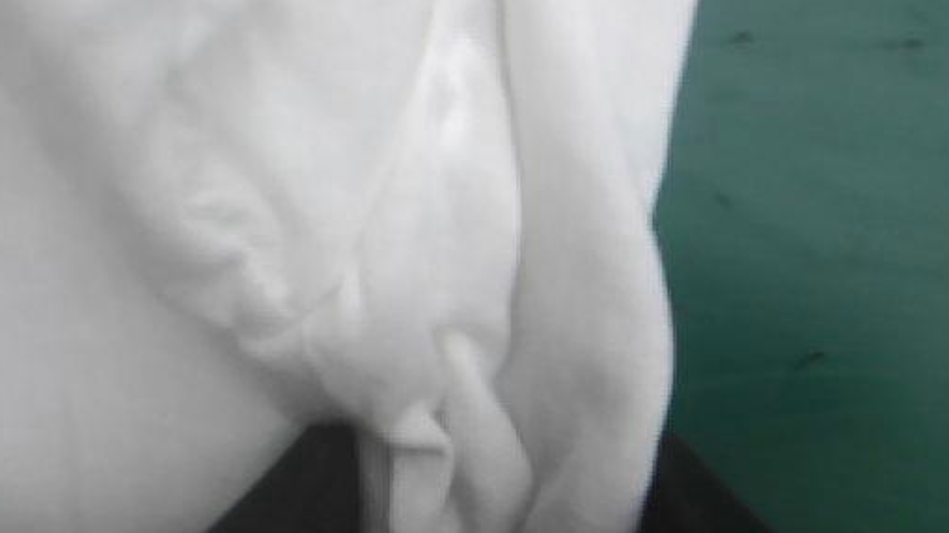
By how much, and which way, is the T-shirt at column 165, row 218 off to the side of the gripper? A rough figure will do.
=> Best guess: 4 centimeters left.
